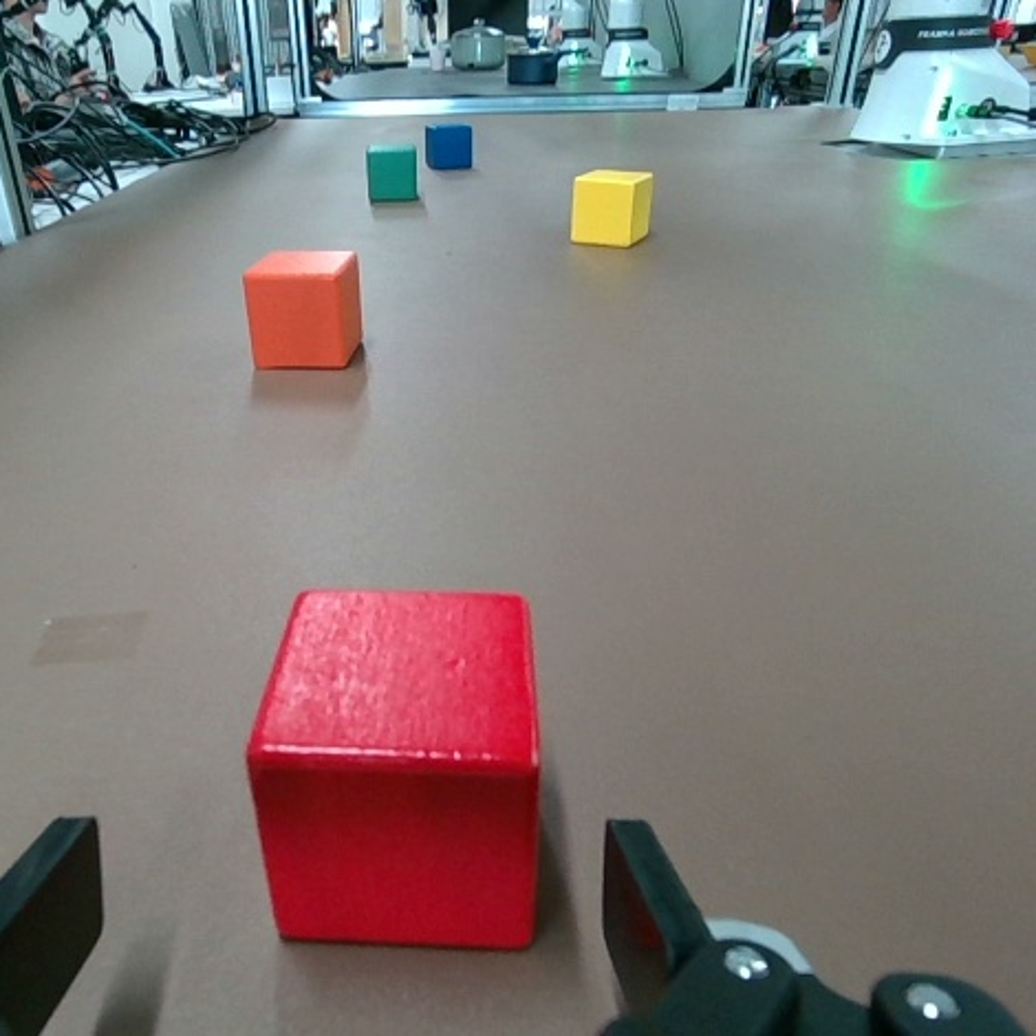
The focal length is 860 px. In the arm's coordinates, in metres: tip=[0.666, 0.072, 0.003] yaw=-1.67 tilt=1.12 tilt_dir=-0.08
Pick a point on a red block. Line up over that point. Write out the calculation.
Red block: at (393, 743)
Where the gripper would land: (354, 839)
Error right in the image ≈ 0.010 m
Error up in the image ≈ -0.005 m (measured in the arm's xy plane; from this camera angle, the point appears above the landing spot)
Image right, in the arm's axes = (cos(yaw), sin(yaw)) = (cos(-1.67), sin(-1.67)) = (-0.099, -0.995)
Image up, in the arm's axes = (-sin(yaw), cos(yaw)) = (0.995, -0.099)
Move = error right × image right + error up × image up = 0.010 × (-0.099, -0.995) + (-0.005) × (0.995, -0.099) = (-0.006, -0.009) m
Target = tip + move = (0.666, 0.072) + (-0.006, -0.009) = (0.660, 0.063) m
Length of the move = √((-0.006)² + (-0.009)²) = 0.011 m
Lined up before the move (within 0.02 m)? 0.011 < 0.02, so yes
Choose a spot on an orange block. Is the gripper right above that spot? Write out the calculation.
Orange block: at (300, 292)
Where the gripper would land: (354, 839)
Error right in the image ≈ -0.040 m
Error up in the image ≈ 0.313 m
Image right, in the arm's axes = (cos(yaw), sin(yaw)) = (cos(-1.67), sin(-1.67)) = (-0.099, -0.995)
Image up, in the arm's axes = (-sin(yaw), cos(yaw)) = (0.995, -0.099)
Move = error right × image right + error up × image up = -0.040 × (-0.099, -0.995) + 0.313 × (0.995, -0.099) = (0.315, 0.009) m
Target = tip + move = (0.666, 0.072) + (0.315, 0.009) = (0.981, 0.081) m
Length of the move = √(0.315² + 0.009²) = 0.315 m
Lined up (within 0.02 m)? 0.315 ≥ 0.02, so no
